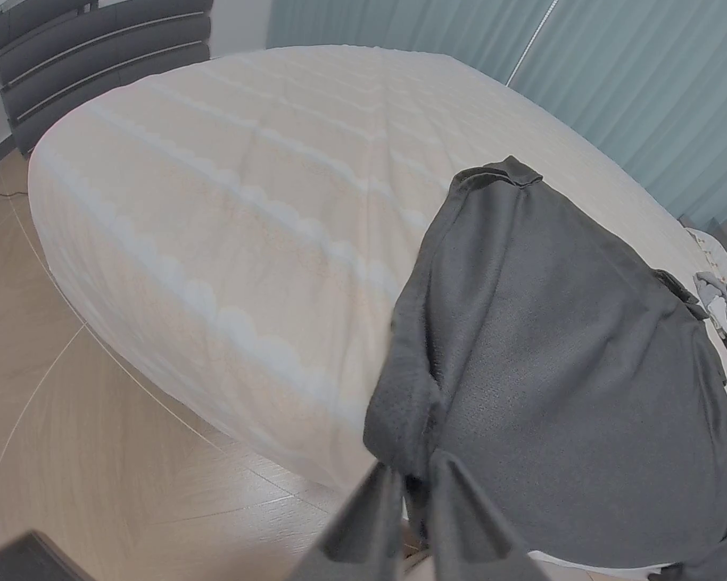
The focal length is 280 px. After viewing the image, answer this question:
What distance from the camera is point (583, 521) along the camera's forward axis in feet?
0.30

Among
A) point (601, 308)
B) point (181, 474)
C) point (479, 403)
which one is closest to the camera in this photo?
point (479, 403)

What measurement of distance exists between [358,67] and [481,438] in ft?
1.98

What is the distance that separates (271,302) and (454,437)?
0.11m

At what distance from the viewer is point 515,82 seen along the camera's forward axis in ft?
3.61

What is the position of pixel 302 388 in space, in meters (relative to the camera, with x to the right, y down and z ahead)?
(-0.031, 0.047, 0.128)

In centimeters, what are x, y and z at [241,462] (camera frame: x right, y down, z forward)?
(-22.6, 29.3, 41.9)

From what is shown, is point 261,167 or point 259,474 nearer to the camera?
point 261,167

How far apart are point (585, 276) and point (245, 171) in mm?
317

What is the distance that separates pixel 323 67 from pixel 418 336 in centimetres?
50.5

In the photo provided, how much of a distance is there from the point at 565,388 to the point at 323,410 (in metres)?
0.14

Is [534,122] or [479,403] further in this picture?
[534,122]

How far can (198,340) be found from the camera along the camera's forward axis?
0.14 m

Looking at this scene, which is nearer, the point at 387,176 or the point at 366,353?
the point at 366,353

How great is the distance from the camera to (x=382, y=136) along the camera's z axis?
282 mm

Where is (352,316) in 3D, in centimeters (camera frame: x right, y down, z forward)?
(-0.6, 1.4, 15.3)

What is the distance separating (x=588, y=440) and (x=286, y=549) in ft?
1.63

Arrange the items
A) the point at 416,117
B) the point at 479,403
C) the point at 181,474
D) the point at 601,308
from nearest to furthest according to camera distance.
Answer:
1. the point at 479,403
2. the point at 601,308
3. the point at 416,117
4. the point at 181,474

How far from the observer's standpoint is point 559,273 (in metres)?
0.21

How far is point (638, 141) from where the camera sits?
0.90 meters

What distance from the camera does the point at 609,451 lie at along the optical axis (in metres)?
0.11

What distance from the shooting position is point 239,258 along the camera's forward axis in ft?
0.52

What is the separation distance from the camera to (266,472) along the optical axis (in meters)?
0.42
